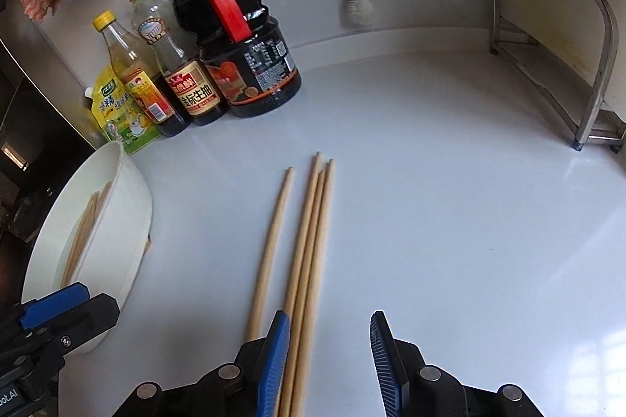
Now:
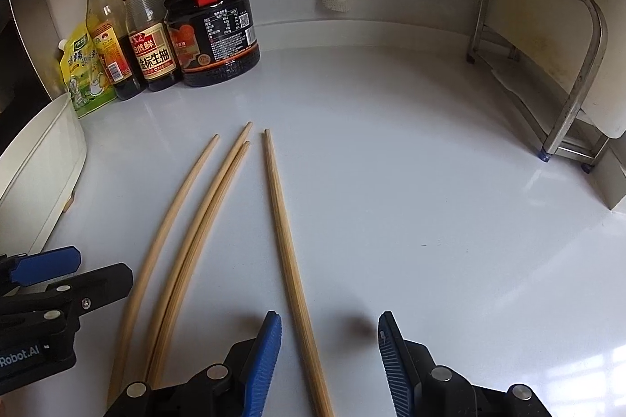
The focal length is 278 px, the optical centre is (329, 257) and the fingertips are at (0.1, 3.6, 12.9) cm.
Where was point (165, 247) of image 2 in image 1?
[272, 275]
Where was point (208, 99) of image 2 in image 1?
[261, 128]
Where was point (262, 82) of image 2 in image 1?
[310, 106]
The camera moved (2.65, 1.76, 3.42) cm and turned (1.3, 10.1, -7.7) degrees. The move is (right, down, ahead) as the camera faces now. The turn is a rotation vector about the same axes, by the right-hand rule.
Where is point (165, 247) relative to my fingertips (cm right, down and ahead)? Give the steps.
In image 1: (272, 275)
Lens distortion: too large to triangulate
Estimated depth ≈ 15.4 cm
Right of the camera ≈ -10.4 cm
Down from the camera ≈ -0.6 cm
Offset = (right, down, depth) - fingertips = (-10.4, -0.6, 15.4) - (0.1, 3.6, 12.9) = (-10.5, -4.2, 2.5) cm
Between the fingers? no
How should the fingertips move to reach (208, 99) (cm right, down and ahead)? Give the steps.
In image 1: (261, 128)
Lens distortion: too large to triangulate
Estimated depth ≈ 23.9 cm
Right of the camera ≈ -12.8 cm
Down from the camera ≈ -16.7 cm
Offset = (right, down, depth) - fingertips = (-12.8, -16.7, 23.9) - (0.1, 3.6, 12.9) = (-12.9, -20.3, 11.0) cm
Between the fingers? no
